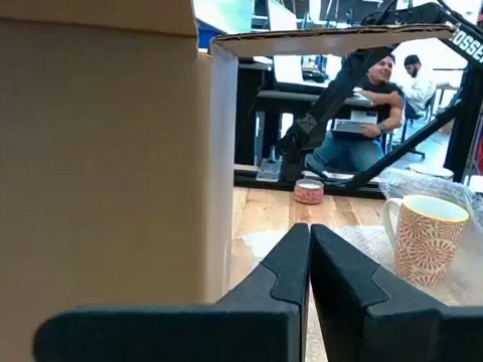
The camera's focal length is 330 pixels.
[request] Please estimate the fingertips' distance from the red-and-white patterned mug. Answer in centimeters. Answer in JSON.
[reply] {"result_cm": 33.7}
